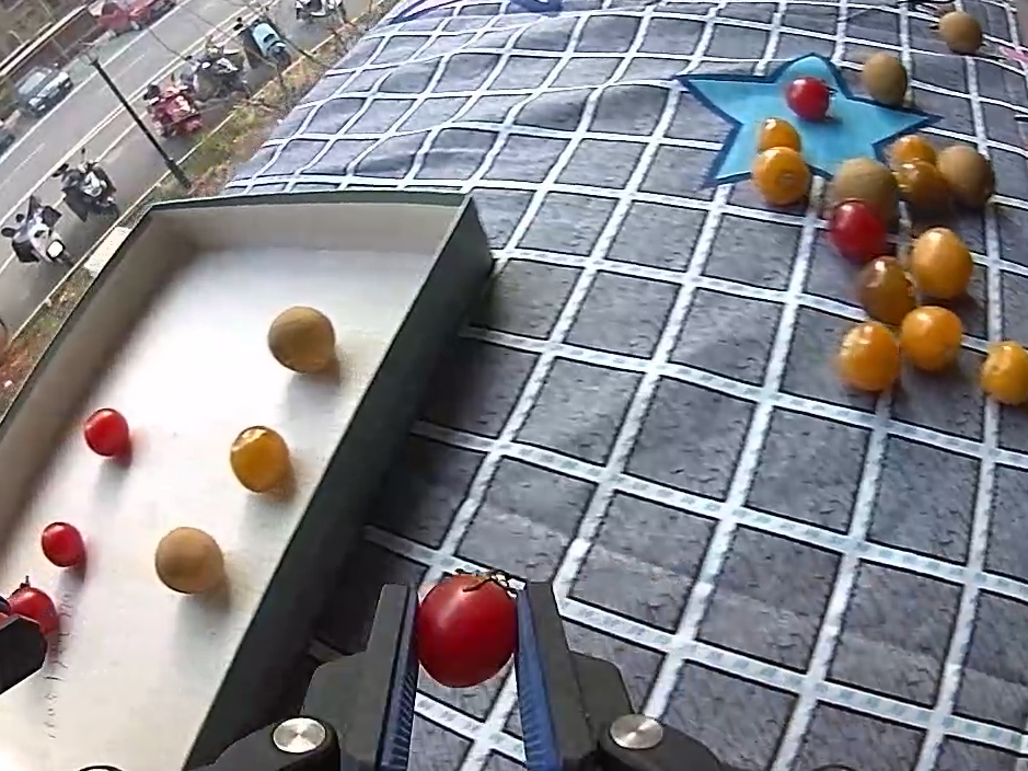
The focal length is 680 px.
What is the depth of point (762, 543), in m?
0.177
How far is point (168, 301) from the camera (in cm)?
33.5
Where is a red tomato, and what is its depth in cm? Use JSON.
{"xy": [463, 630], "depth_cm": 11.4}
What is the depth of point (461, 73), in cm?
36.9
